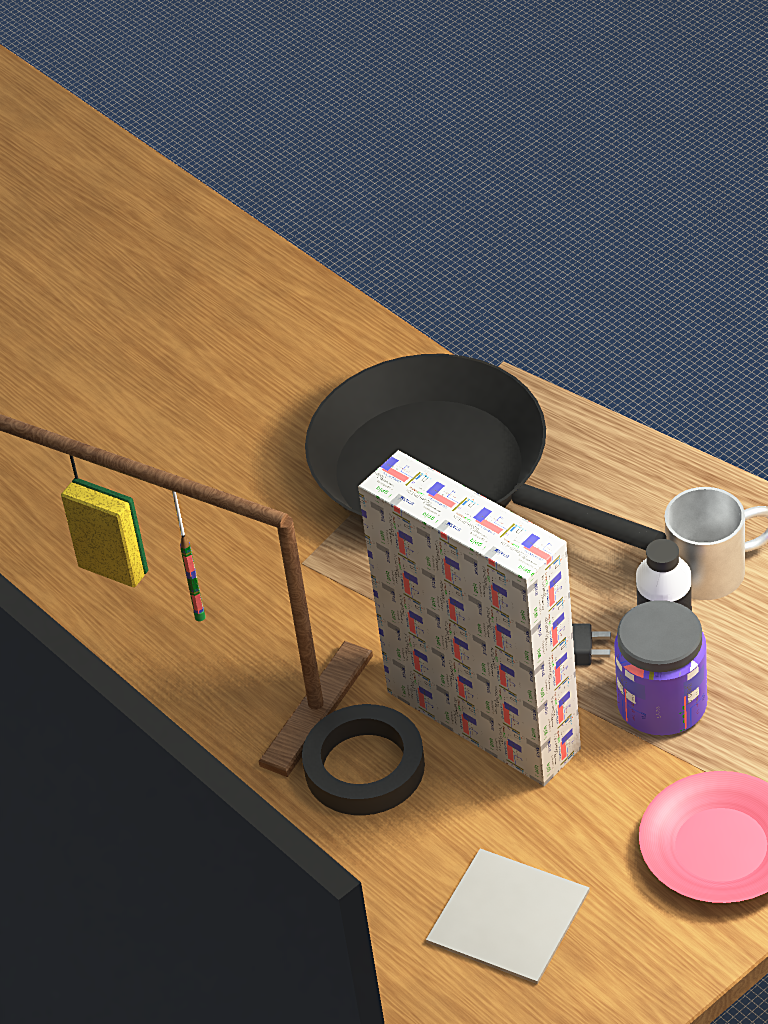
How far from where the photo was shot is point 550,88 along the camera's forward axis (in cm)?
433.7

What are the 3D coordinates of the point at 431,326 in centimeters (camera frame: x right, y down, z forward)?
(6.6, -25.6, 400.1)

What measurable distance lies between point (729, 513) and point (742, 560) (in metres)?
0.05

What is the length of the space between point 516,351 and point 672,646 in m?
1.42

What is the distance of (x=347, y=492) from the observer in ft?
9.45

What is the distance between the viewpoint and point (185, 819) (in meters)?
2.06

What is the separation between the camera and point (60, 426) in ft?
9.81

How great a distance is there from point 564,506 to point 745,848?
1.336ft

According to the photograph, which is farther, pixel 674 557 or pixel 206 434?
pixel 206 434

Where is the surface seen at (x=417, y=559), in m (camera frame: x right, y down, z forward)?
(0.029, 0.041, 2.510)

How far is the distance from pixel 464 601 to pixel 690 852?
0.30 m

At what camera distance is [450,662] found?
2584mm

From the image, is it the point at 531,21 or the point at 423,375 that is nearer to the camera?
the point at 423,375

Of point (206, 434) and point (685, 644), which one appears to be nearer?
point (685, 644)

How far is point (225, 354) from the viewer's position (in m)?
3.04

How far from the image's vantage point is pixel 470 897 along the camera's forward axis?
2.53m

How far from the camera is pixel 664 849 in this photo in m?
2.54
